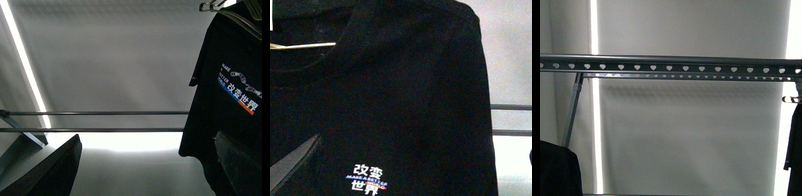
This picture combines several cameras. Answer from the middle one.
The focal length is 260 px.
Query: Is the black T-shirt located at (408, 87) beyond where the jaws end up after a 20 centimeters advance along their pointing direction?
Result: No.
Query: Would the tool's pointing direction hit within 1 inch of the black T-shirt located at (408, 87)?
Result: No.
